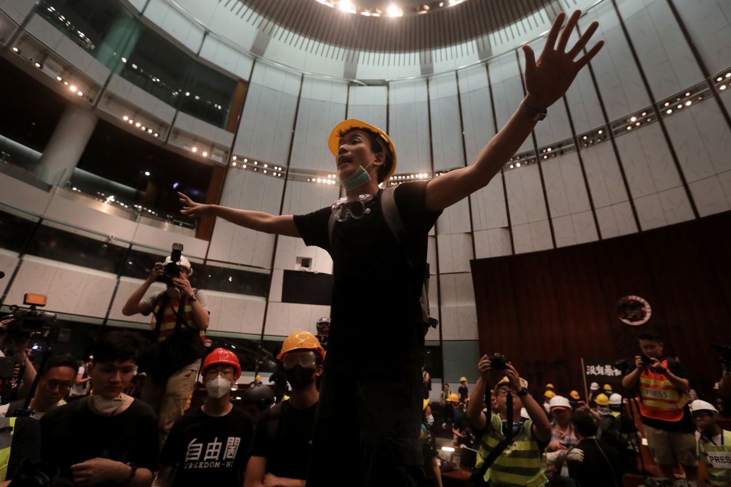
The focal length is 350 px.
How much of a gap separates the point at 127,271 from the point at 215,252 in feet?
7.44

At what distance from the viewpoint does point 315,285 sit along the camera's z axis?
9839 mm

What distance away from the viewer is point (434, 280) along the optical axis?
38.1 feet

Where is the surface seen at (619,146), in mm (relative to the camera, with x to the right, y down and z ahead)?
(7114, -2726, 9845)

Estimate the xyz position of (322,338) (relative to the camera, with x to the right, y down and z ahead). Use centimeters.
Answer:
(-52, 115, 425)

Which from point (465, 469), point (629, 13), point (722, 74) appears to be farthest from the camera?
point (629, 13)

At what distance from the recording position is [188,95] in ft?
37.2

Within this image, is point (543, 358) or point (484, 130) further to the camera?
point (484, 130)

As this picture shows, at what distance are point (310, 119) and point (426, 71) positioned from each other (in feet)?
15.7

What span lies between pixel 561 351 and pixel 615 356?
1.15m

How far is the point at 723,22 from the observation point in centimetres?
872

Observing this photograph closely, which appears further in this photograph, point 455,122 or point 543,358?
point 455,122

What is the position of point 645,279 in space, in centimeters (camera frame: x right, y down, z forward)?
(670, 85, 843)

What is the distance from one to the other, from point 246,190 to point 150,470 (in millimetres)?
10340

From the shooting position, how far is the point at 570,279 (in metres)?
9.38

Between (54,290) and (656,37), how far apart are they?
1659 centimetres

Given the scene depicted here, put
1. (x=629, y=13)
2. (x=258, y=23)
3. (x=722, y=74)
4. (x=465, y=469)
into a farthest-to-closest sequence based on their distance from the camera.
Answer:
(x=258, y=23), (x=629, y=13), (x=722, y=74), (x=465, y=469)

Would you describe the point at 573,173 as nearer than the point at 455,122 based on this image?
Yes

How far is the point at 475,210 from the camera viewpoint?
11.6 meters

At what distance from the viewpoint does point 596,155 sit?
10.1m

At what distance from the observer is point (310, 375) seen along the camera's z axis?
7.86ft

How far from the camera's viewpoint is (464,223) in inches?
458

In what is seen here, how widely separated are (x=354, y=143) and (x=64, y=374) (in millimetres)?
3152
